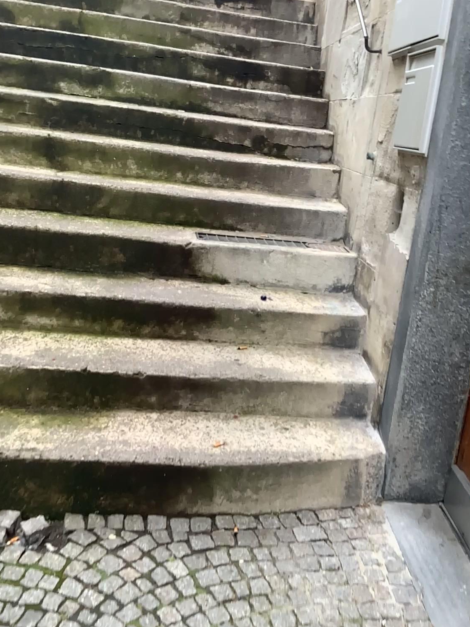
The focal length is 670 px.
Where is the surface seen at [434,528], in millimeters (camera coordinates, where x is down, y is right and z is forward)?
(686, 636, 2125)

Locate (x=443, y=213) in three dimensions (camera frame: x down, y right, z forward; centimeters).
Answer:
(-31, 64, 205)

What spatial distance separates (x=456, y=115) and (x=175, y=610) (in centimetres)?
158

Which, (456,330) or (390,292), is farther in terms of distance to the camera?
(390,292)

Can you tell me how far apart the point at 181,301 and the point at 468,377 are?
1.09 metres

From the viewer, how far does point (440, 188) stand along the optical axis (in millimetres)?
2031

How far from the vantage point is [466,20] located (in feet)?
6.19

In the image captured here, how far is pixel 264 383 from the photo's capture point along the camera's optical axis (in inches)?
94.9

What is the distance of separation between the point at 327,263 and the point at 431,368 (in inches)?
33.8

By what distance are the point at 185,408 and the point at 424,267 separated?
93cm

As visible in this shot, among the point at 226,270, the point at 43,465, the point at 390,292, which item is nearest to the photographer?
the point at 43,465

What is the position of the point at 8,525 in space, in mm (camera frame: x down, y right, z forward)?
(603, -643, 1939)

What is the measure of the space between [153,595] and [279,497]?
0.55 meters

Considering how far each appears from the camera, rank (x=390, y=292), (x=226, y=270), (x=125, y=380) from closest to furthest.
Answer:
(x=125, y=380) → (x=390, y=292) → (x=226, y=270)

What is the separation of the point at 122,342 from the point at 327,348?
782mm

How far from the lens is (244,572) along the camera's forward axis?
1.86m

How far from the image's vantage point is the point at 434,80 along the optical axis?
2012mm

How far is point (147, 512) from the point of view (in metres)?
2.05

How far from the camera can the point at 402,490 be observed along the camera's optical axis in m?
2.28

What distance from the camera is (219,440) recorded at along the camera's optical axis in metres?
2.17

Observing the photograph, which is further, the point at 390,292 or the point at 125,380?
the point at 390,292

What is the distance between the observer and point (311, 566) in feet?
6.27
